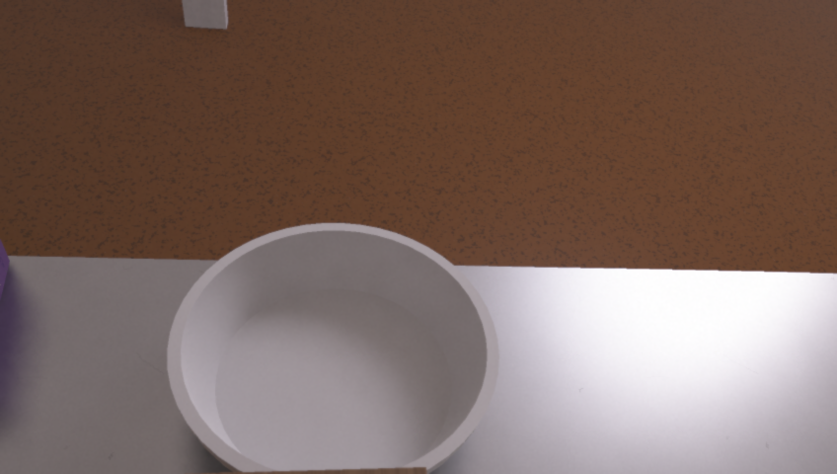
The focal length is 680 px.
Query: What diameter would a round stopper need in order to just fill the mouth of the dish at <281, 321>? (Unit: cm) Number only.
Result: 11.3
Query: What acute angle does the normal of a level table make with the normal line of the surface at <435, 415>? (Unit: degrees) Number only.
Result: 0
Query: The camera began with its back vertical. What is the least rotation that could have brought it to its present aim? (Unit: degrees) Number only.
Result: 44
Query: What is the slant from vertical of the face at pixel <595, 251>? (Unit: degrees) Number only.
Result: 90
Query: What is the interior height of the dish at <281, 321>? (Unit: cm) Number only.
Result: 2.8
